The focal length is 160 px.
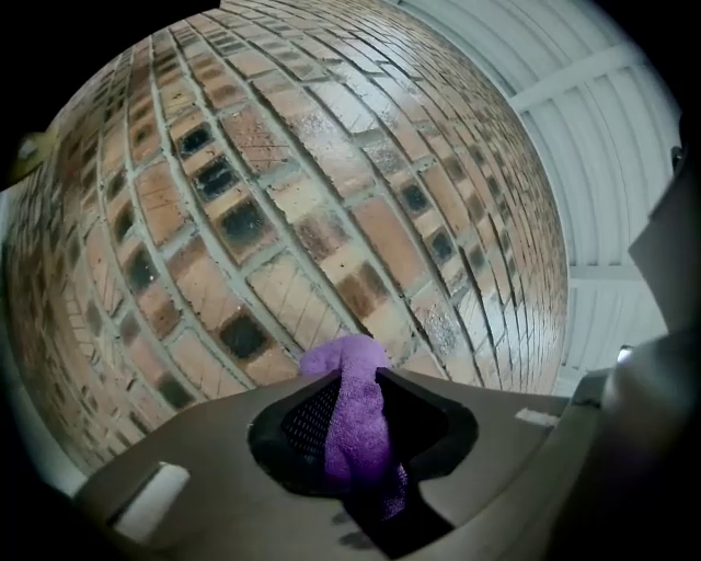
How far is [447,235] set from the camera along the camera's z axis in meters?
0.209

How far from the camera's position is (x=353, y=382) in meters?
0.087

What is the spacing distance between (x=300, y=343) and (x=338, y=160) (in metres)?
0.198

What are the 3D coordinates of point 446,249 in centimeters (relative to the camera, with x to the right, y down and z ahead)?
(12.5, -4.5, 20.9)

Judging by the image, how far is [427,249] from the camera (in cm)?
19.8

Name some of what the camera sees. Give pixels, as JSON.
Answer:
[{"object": "cloth", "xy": [356, 422]}]

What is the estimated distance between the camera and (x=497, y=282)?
261mm

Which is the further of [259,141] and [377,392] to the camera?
[259,141]

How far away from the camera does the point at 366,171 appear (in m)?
0.168

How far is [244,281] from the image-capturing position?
134 mm

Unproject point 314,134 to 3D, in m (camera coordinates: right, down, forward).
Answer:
(-0.046, -0.168, 0.148)

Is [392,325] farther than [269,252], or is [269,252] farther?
[392,325]

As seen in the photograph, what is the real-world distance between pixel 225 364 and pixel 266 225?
142 millimetres

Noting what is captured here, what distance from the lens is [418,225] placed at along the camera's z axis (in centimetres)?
19.2

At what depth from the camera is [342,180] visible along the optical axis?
0.525 ft

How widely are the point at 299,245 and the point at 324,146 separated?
0.119 metres

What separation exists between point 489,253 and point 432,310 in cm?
17.0

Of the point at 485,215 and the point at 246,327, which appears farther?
the point at 485,215
